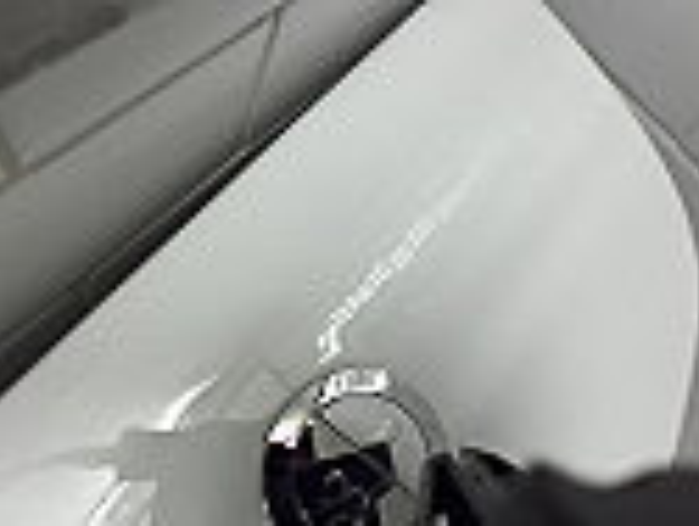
[request] From where this photo was taken, how far away is the point at column 679, row 304 (cm)?
[reply] 21.7
[request] From where this photo was taken, how far away is the point at column 237, row 299 (cm)?
[reply] 16.7
[request] From where this photo was taken, how far away is the point at column 215, row 321 (cm)?
[reply] 16.3
[request] From where this photo was taken, how far away is the point at column 120, row 355 (cm)?
[reply] 14.8
[request] From where this photo was taken, how far away is the point at column 153, row 226 (cm)?
[reply] 19.1
